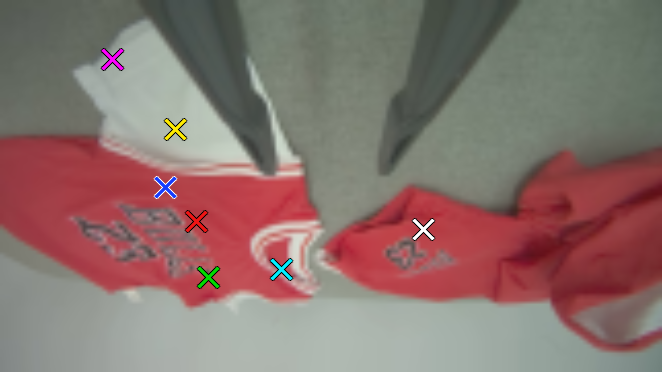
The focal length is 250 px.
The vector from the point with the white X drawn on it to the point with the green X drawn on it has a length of 30 cm.
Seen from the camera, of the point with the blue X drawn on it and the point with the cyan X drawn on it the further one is the point with the cyan X drawn on it.
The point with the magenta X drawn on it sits 16 cm from the camera.
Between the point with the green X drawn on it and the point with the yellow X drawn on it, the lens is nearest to the point with the yellow X drawn on it.
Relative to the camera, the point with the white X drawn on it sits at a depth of 22 cm.
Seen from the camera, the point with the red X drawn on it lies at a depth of 25 cm.
